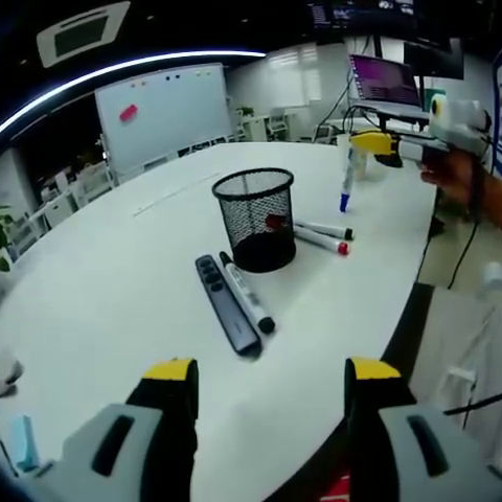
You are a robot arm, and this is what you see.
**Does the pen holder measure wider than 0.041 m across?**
yep

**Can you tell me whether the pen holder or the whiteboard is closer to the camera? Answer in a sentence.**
From the camera's viewpoint, the closer of the pen holder and the whiteboard is the pen holder.

